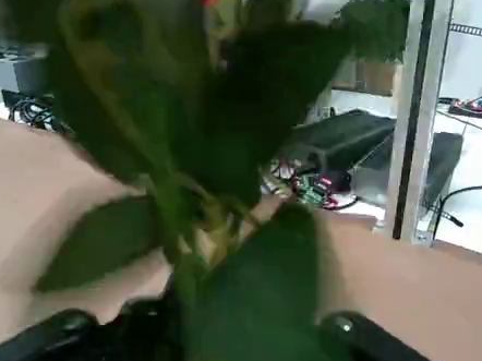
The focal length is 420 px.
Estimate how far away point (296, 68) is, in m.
0.11
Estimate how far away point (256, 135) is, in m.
0.11
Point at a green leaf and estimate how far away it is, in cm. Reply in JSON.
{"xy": [252, 321], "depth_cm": 9.8}
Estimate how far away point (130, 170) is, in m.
0.11
